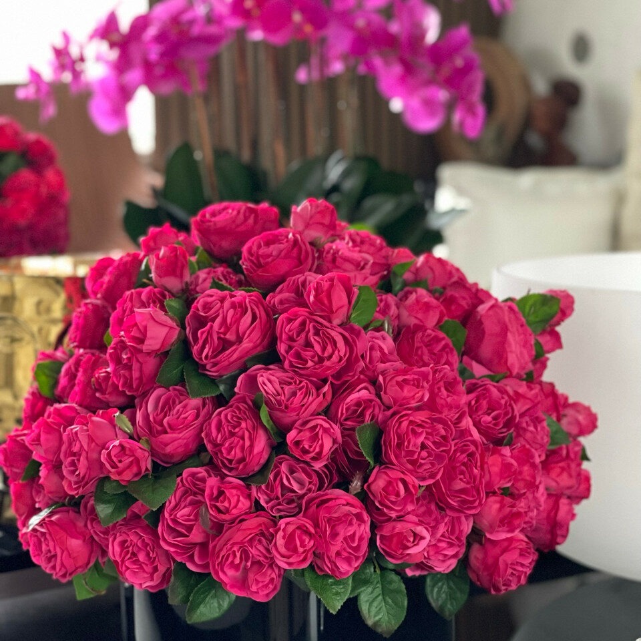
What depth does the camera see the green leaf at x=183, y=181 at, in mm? 1608 millimetres from the camera.
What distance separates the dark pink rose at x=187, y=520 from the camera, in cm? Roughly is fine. The depth is 100 centimetres.
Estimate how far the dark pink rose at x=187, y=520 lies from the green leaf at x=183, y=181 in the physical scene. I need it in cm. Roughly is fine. That's roughly 69 centimetres.
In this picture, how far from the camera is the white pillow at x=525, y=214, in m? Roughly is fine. Somewhere near 3.53 metres.
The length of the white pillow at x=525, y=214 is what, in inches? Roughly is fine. I'd put the white pillow at x=525, y=214 at 19 inches.
